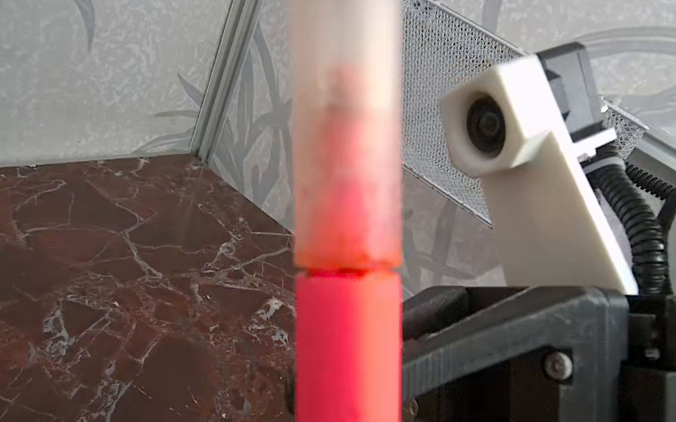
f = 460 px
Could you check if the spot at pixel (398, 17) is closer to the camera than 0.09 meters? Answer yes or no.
Yes.
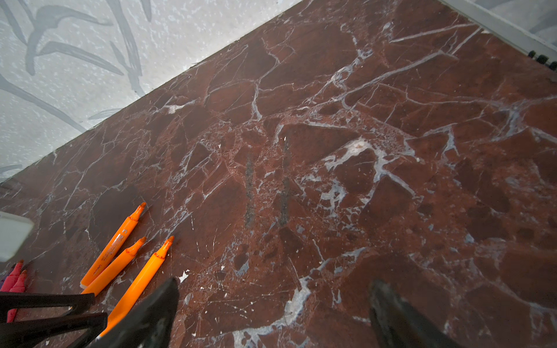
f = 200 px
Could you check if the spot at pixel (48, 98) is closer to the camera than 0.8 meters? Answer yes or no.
Yes.
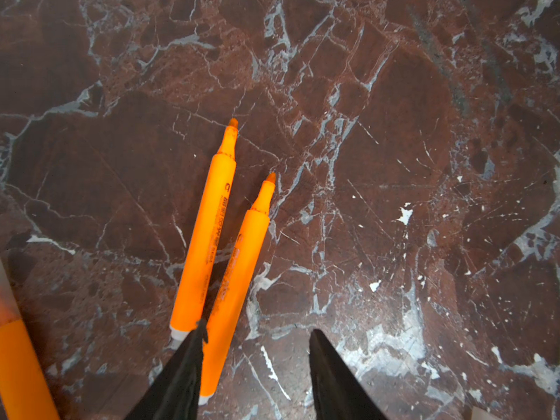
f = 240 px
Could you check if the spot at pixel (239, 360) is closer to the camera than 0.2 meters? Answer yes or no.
Yes.
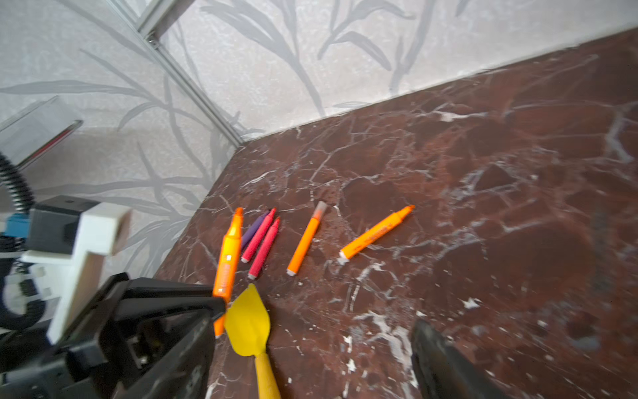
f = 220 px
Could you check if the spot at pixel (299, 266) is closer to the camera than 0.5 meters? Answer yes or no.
Yes.
